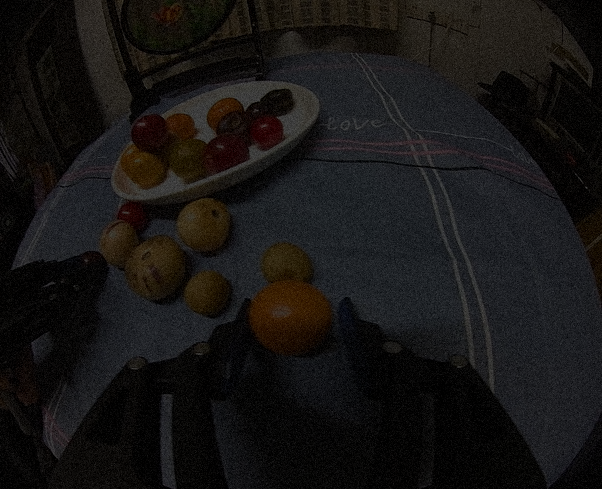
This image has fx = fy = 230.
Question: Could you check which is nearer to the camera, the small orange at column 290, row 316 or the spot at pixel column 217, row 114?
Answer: the small orange at column 290, row 316

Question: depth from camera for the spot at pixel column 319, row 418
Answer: 0.093 metres

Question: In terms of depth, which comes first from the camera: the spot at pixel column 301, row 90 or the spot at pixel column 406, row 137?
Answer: the spot at pixel column 406, row 137

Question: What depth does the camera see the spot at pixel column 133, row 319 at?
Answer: 0.130 metres

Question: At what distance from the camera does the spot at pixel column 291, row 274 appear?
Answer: 0.123 metres

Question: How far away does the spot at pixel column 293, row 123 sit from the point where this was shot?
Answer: 0.235 metres

